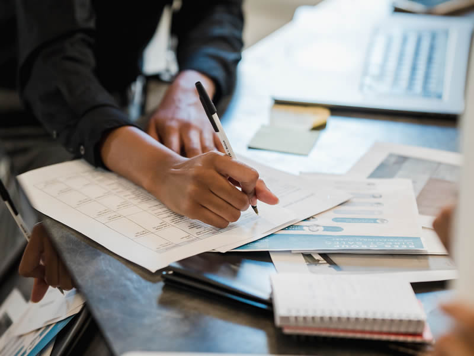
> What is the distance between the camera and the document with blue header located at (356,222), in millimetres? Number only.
742
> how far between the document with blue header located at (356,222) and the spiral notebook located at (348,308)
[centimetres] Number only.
16.5
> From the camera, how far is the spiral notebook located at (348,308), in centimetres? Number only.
59.5
